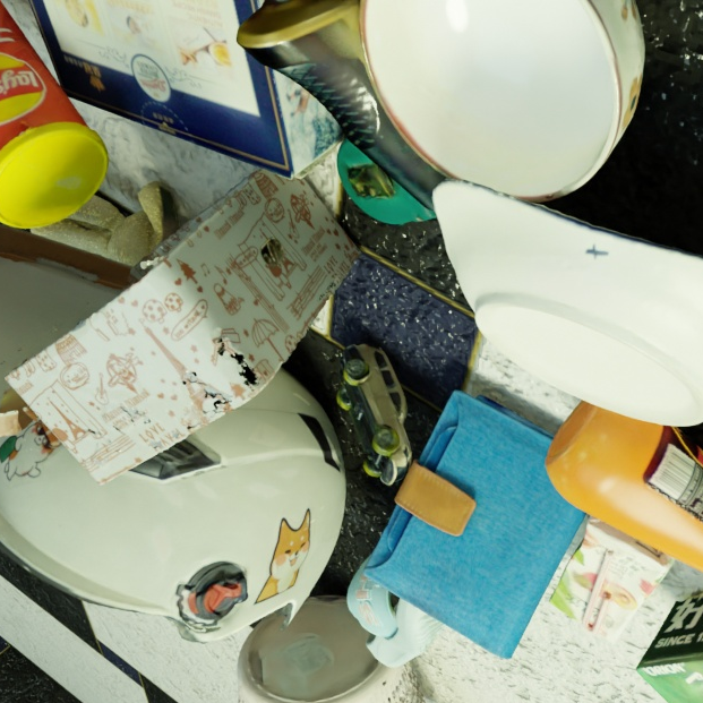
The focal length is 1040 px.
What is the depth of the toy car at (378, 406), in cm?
65.5
